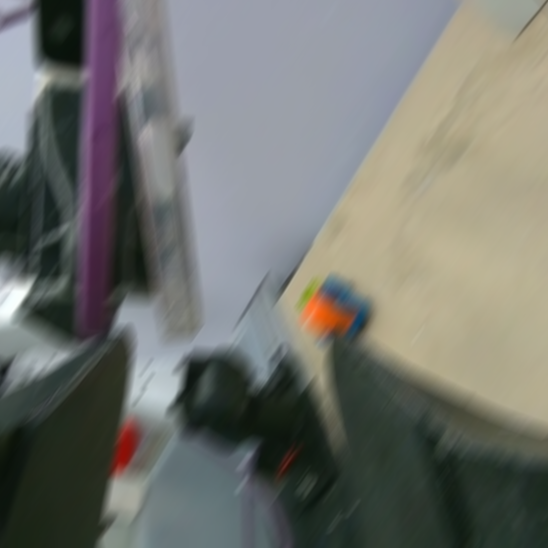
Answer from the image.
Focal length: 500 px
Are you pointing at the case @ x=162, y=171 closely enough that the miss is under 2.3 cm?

Nope.

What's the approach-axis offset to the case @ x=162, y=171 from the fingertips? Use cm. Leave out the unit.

2.6

